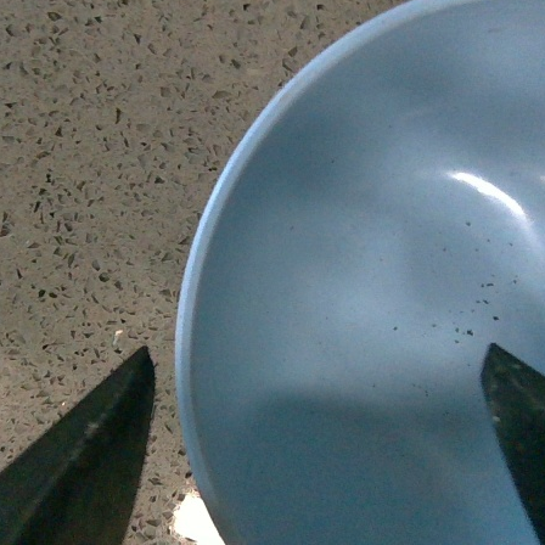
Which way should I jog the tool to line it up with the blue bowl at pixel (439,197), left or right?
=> Right.
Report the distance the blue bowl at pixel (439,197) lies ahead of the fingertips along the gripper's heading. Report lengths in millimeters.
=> 47 mm.
